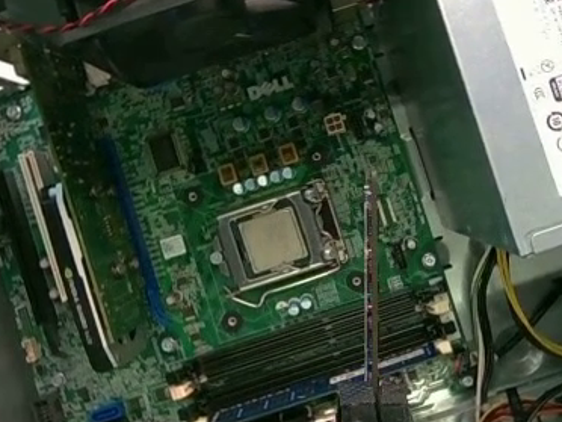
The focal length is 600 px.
how far apart the surface at [401, 65] and the surface at [266, 209]
Use a full sentence. The surface at [401, 65] and the surface at [266, 209] sit about 10.9 centimetres from each other.
Given the surface at [266, 209] and the surface at [488, 147], return the one closer to the camera. Use a full sentence. Of the surface at [266, 209] and the surface at [488, 147], the camera is closer to the surface at [488, 147].
depth from camera for the surface at [414, 300]
Use a full sentence. The range from the camera to the surface at [414, 300] is 33.8 centimetres.
